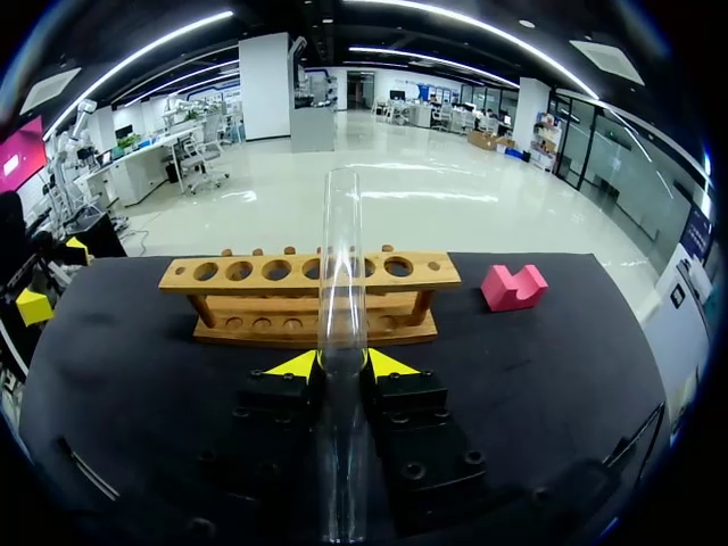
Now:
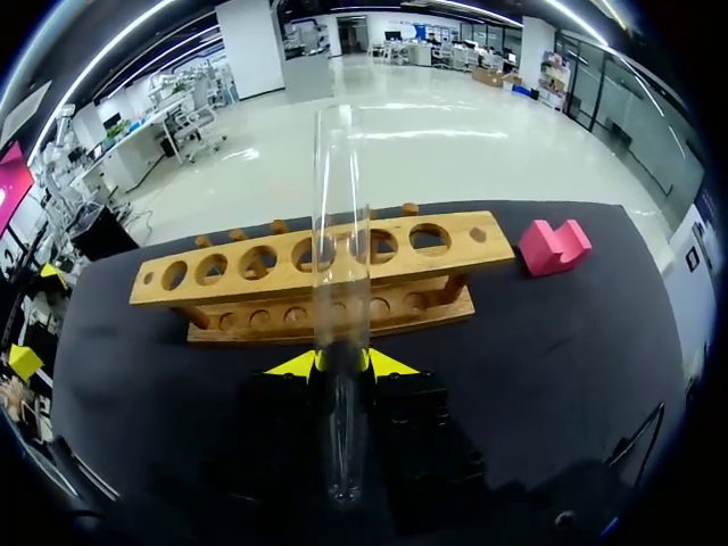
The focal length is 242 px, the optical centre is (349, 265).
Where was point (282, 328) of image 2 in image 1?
[281, 333]
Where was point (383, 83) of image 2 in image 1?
[383, 142]
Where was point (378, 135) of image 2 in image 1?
[372, 194]
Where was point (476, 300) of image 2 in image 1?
[438, 325]
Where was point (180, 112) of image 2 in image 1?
[189, 140]
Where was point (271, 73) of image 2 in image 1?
[279, 118]
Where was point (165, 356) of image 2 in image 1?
[168, 348]
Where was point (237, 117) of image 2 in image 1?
[241, 157]
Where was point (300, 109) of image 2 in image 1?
[302, 160]
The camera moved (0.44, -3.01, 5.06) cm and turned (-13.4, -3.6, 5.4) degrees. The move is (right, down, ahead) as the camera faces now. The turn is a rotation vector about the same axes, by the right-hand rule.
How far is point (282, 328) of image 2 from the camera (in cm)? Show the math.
Same point in image 1: (281, 333)
Lens distortion: small
Corrected for the turn = (281, 333) rotated by (13.4, 3.6, -5.4) degrees = (303, 279)
Disparity in y = 279 - 328 = -49 px
Pixels from centre = 279 - 265 = 14 px
Depth = (focal length * move down - pixels from centre * move ahead) / disparity = (242 * (-3.01) - 14 * 5.06) / (-49) = (-728.42 - 70.84) / (-49) = -799.26 / (-49) = 16.3 cm
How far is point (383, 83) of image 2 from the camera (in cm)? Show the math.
Same point in image 1: (383, 142)
Lens distortion: too large to triangulate
Depth by eye ≈ 318.3 cm
